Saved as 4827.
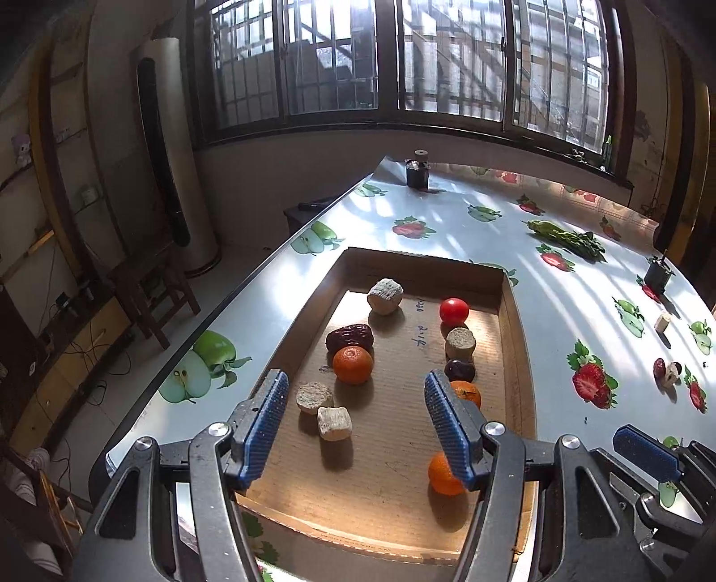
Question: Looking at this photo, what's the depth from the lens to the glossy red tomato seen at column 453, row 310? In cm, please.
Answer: 27

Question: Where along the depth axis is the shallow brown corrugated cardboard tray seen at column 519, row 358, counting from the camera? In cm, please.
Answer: 21

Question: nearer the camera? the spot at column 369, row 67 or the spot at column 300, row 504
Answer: spot at column 300, row 504

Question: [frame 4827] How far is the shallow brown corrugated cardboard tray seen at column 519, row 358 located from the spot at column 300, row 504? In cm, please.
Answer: 22

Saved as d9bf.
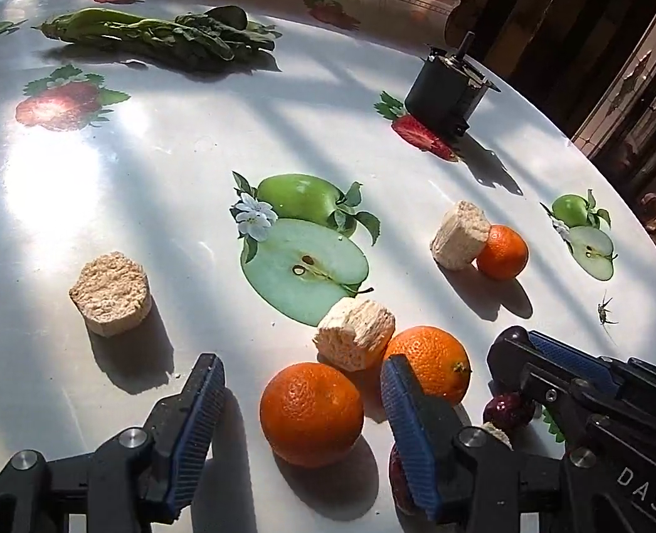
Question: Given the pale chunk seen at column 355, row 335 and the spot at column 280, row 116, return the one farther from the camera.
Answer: spot at column 280, row 116

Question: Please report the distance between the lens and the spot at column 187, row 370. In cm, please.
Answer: 12

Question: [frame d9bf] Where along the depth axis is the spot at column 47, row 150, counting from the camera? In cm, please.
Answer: 15

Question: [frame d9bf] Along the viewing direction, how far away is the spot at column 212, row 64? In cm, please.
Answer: 25

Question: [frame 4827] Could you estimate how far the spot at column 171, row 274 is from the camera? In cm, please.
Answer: 140

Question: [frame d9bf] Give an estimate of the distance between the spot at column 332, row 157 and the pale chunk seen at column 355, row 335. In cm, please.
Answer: 13

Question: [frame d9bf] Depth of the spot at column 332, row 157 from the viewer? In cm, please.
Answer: 23

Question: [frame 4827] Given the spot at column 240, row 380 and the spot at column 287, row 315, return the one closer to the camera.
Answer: spot at column 240, row 380

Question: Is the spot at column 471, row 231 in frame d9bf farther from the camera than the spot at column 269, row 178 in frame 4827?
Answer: no

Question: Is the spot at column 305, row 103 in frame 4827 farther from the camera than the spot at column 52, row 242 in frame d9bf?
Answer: yes

